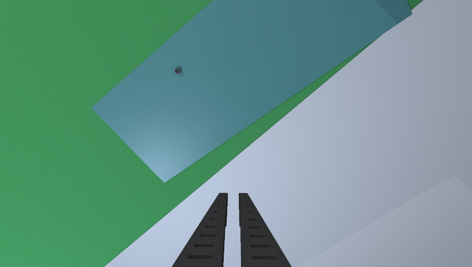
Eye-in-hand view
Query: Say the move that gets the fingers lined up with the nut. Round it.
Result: 11 centimetres left and 5 centimetres up in the gripper's own frame.
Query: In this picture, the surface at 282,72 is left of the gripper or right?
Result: Right.
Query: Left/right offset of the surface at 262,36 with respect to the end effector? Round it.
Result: Maybe 5 centimetres right.
